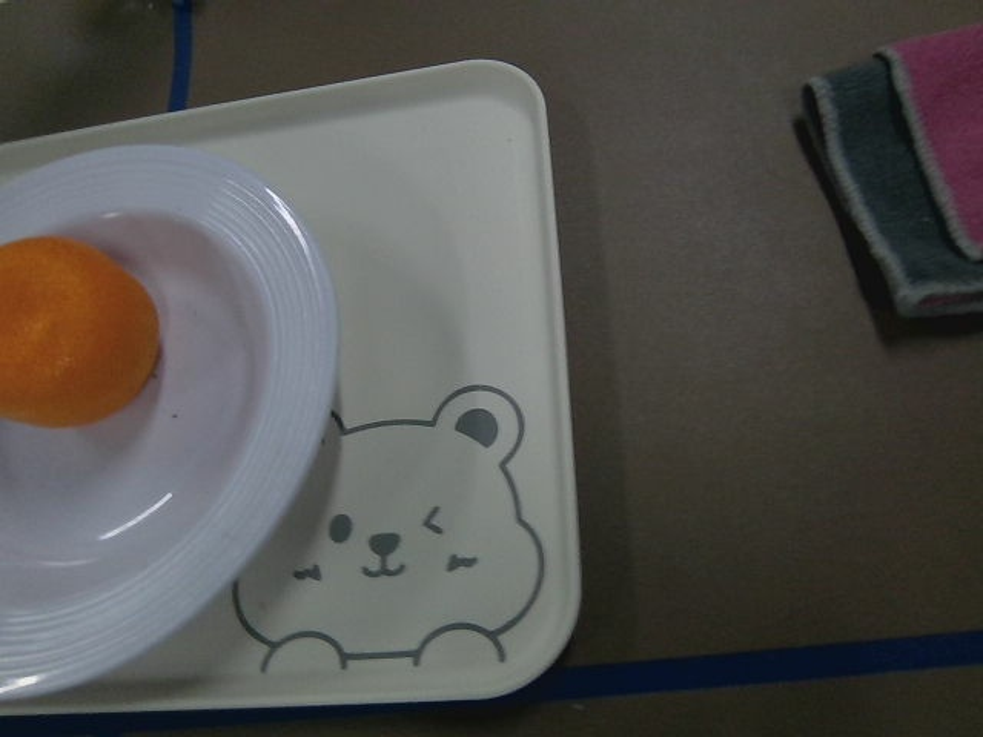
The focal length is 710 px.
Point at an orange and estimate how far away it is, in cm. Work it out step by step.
Location: (80, 329)
Endpoints: (79, 243), (79, 424)
Size in the image = 424 − 243 = 181 px
Actual size ≈ 6.8 cm
Depth = focal length × actual size ÷ size in the image = 710 × 6.8 ÷ 181 = 26.7 cm
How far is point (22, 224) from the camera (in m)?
0.28
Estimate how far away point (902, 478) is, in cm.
22.7
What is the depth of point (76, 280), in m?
0.26
